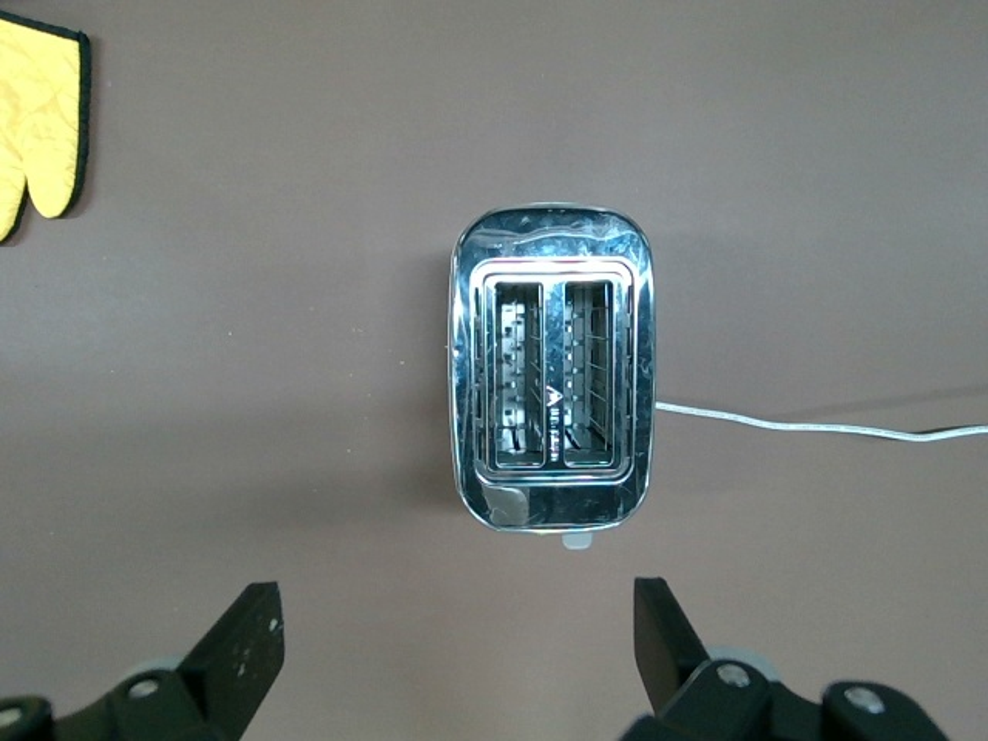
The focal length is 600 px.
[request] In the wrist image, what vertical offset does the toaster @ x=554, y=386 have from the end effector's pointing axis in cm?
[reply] 1.6 cm up
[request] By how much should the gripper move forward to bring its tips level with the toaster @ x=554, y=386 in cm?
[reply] Approx. 28.9 cm
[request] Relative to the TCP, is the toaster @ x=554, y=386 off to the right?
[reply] Yes
